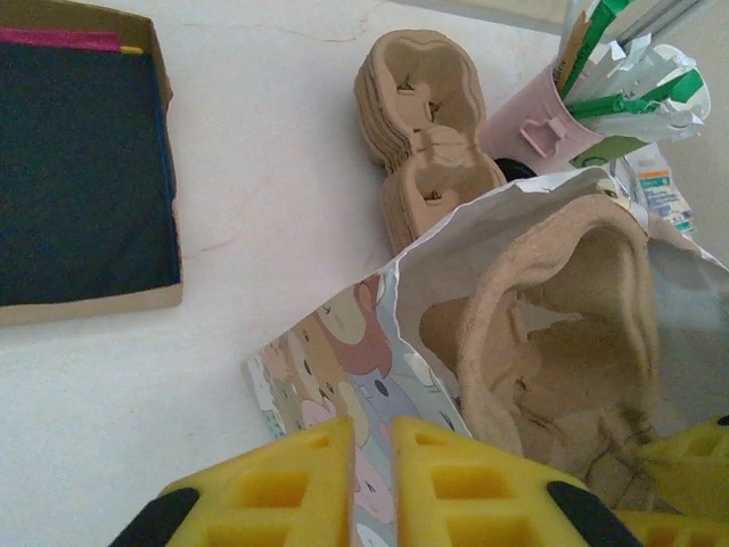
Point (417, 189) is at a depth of 14.0 in.
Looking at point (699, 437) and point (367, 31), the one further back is point (367, 31).
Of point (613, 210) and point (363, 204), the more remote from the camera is point (363, 204).
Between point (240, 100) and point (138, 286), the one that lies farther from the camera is point (240, 100).
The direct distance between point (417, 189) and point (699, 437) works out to 9.7 in.
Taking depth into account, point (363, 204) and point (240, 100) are 5.7 in apart.
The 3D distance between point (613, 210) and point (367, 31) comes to 16.6 in.
